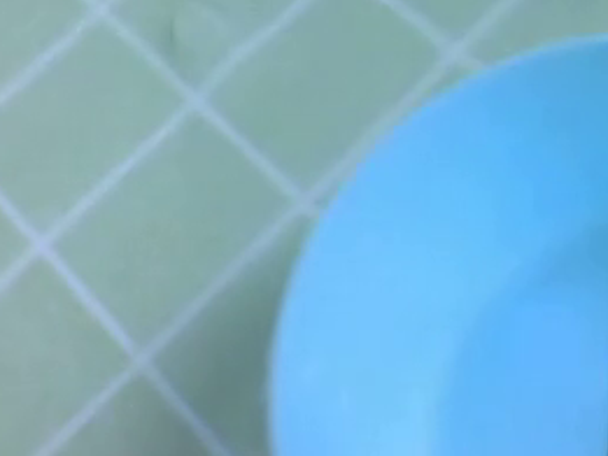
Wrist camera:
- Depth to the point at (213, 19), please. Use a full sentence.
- The point at (213, 19) appears at a camera distance of 36.5 cm.
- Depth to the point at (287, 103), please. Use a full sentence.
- The point at (287, 103) appears at a camera distance of 34.6 cm.
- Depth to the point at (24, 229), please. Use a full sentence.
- The point at (24, 229) appears at a camera distance of 35.6 cm.
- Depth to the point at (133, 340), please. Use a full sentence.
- The point at (133, 340) appears at a camera distance of 33.1 cm.
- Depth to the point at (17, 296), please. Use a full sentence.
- The point at (17, 296) appears at a camera distance of 34.8 cm.
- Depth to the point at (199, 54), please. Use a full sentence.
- The point at (199, 54) appears at a camera distance of 36.2 cm.
